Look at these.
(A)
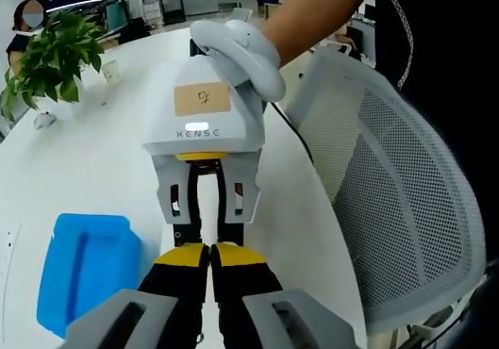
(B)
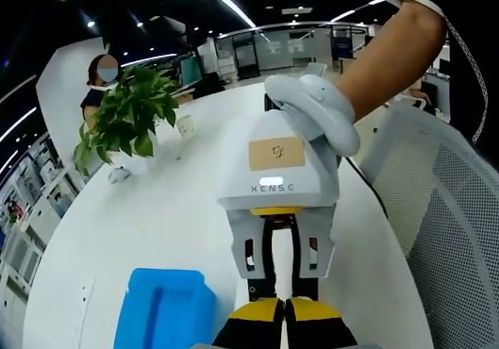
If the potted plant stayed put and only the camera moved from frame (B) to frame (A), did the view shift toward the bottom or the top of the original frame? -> the bottom
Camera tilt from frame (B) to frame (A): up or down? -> down
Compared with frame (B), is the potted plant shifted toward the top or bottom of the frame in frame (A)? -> top
